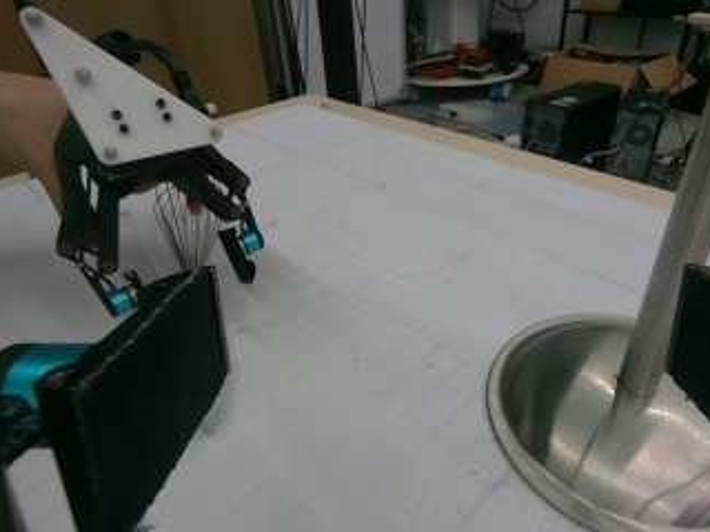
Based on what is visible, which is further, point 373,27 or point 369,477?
point 373,27

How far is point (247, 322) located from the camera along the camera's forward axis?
332mm

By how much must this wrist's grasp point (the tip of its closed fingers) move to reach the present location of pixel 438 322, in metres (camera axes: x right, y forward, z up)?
(0.037, 0.202, -0.031)

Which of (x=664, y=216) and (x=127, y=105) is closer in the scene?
(x=127, y=105)

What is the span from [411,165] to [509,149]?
13.1 centimetres

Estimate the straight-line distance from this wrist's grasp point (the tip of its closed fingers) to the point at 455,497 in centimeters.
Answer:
14.7

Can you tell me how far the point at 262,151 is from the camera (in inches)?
23.61

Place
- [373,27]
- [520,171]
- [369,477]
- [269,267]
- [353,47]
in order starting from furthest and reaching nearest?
[373,27]
[353,47]
[520,171]
[269,267]
[369,477]

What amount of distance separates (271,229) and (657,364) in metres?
0.320

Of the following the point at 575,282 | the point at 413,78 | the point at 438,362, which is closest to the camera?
the point at 438,362

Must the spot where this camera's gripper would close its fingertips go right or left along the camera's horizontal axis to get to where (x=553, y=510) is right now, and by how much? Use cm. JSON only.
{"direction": "right", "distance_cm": 6.9}

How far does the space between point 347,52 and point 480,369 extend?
4.863ft

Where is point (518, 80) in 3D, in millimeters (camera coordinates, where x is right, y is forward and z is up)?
(1093, 3137, 1241)

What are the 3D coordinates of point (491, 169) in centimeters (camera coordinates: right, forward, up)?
(14.6, 50.5, 10.3)

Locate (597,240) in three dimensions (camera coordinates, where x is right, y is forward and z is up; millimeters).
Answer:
(197, 376, 21)

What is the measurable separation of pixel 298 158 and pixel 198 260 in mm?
219

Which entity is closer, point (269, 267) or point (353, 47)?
point (269, 267)

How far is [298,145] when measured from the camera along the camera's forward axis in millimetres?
609

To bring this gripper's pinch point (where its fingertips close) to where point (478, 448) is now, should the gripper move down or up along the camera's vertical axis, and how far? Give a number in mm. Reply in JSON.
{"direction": "down", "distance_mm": 84}

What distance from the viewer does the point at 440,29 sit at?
3.083 m

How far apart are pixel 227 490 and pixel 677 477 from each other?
20.8 centimetres

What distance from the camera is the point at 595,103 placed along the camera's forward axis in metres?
1.648

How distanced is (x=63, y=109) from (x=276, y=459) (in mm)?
226

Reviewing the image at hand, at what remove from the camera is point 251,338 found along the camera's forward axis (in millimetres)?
319

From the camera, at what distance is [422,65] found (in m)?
2.964

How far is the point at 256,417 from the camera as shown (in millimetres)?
266

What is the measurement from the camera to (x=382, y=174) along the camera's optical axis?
0.515 m
